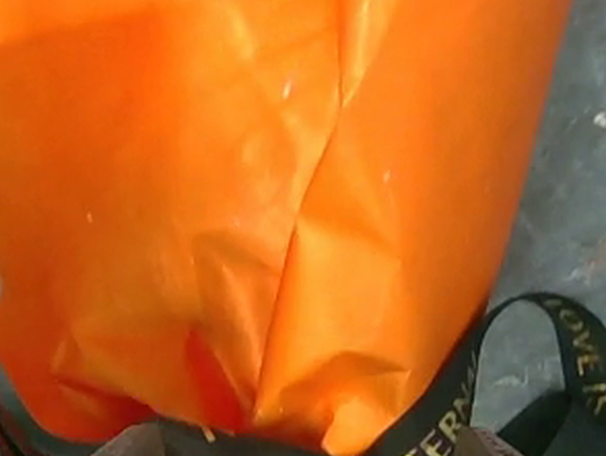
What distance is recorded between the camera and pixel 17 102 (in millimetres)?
244

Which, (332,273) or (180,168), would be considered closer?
(332,273)

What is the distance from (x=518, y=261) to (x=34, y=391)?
0.597ft

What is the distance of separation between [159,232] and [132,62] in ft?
0.18

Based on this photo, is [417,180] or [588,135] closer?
[417,180]

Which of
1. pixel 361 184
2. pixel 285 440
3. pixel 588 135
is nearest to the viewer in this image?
pixel 361 184

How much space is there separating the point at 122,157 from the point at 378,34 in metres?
0.10

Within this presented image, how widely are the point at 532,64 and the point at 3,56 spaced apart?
0.499 ft

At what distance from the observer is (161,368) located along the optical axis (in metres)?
0.28

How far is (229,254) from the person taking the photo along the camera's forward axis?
27.7cm

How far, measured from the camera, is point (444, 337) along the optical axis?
24.2 cm

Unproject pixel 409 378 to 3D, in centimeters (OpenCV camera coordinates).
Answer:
(3.1, 4.5, 23.5)

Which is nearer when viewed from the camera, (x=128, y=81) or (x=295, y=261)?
(x=295, y=261)

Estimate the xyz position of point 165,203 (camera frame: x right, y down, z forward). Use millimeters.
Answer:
(-45, -8, 269)

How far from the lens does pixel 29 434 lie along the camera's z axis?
0.773 ft

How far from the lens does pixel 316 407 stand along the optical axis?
0.25 metres

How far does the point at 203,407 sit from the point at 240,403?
1.5cm

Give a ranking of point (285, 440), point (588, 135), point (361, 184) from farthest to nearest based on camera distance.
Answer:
point (588, 135), point (285, 440), point (361, 184)

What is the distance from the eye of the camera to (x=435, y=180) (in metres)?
0.22

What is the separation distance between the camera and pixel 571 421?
277 mm

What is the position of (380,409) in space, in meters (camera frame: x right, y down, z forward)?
(0.024, 0.055, 0.240)

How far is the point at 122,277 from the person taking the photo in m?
0.27

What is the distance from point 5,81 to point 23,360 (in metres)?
0.09
